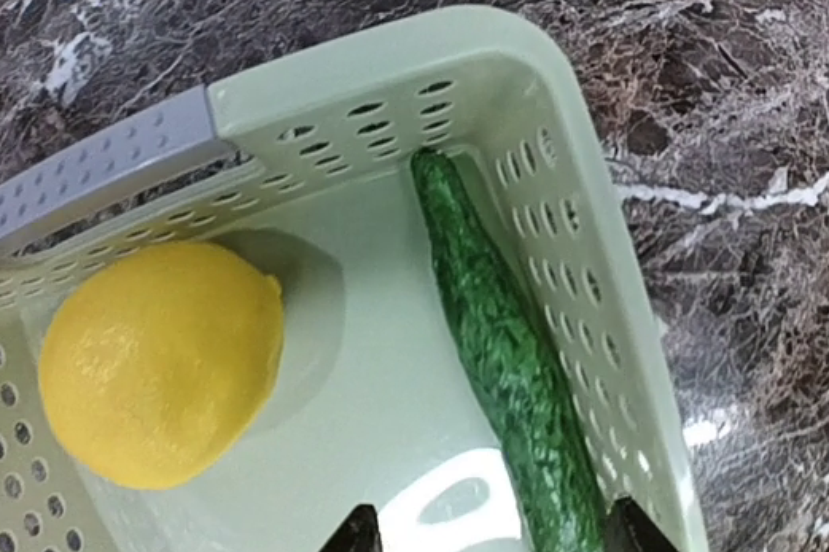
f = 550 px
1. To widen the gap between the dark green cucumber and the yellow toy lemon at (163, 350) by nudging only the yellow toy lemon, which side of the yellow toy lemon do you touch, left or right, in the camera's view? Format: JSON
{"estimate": "right"}
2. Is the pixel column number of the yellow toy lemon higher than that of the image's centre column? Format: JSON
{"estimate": "no"}
